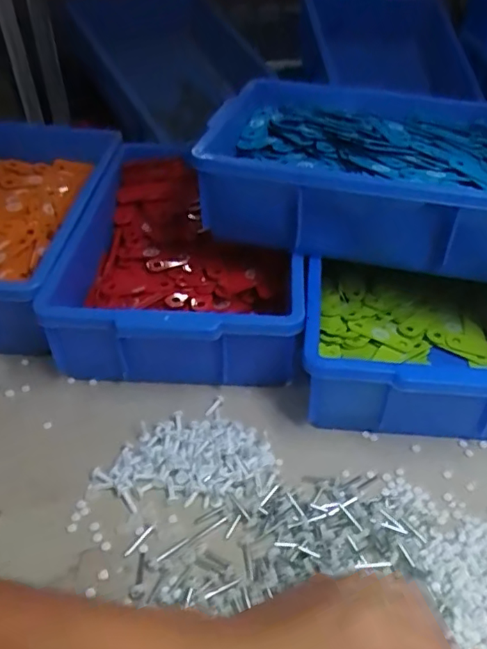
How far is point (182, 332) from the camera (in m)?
0.587
